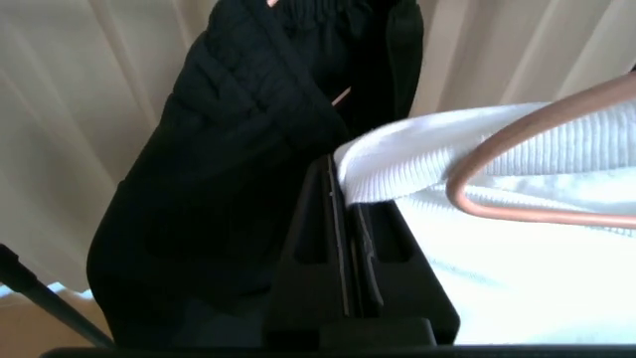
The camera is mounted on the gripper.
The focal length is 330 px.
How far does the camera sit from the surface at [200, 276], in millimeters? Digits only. 197
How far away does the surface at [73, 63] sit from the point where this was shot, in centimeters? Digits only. 54.0
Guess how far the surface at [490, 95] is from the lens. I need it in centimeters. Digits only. 73.3
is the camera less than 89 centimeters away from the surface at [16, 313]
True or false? False.
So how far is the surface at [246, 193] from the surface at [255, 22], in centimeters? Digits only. 9.8
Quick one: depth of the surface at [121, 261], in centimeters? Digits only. 17.5
